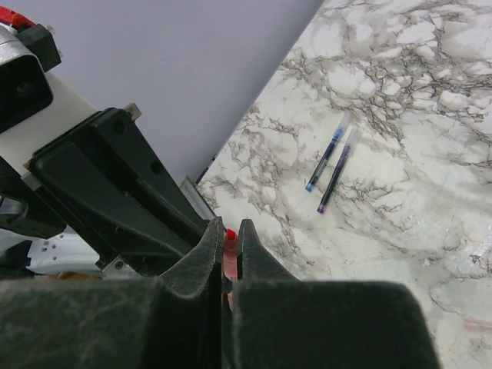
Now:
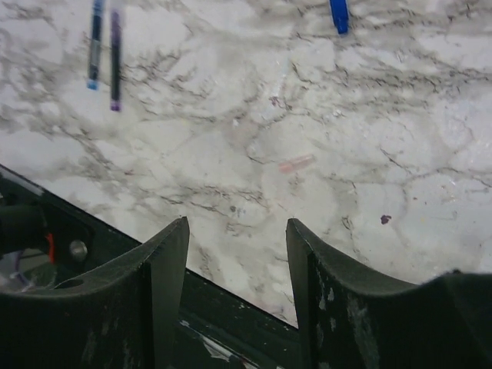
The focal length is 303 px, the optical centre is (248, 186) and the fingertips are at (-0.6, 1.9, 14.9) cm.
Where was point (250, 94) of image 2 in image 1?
[451, 245]
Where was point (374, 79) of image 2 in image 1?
out of view
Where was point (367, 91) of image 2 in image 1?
out of view
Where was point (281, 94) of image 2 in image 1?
[485, 256]
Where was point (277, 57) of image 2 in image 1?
[490, 223]
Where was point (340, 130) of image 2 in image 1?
out of view
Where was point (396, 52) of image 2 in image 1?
out of view
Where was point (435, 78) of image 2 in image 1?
out of view
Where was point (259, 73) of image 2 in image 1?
[465, 229]
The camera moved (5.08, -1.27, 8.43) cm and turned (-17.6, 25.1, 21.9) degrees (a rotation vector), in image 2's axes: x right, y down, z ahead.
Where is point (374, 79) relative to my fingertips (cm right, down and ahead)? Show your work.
Match in image 1: out of view, so can't triangulate
Depth ~ 26.2 cm
Right of the camera ~ 11.1 cm
Down from the camera ~ -9.4 cm
Offset = (right, down, depth) - fingertips = (11.1, -9.4, 26.2) - (-0.6, 1.9, 14.9) = (11.7, -11.3, 11.3) cm
Is that point where the fingertips would close? no
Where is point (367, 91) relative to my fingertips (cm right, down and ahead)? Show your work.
Match in image 1: out of view, so can't triangulate
Depth ~ 26.5 cm
Right of the camera ~ 10.6 cm
Down from the camera ~ -8.4 cm
Offset = (right, down, depth) - fingertips = (10.6, -8.4, 26.5) - (-0.6, 1.9, 14.9) = (11.2, -10.3, 11.6) cm
Is that point where the fingertips would close? no
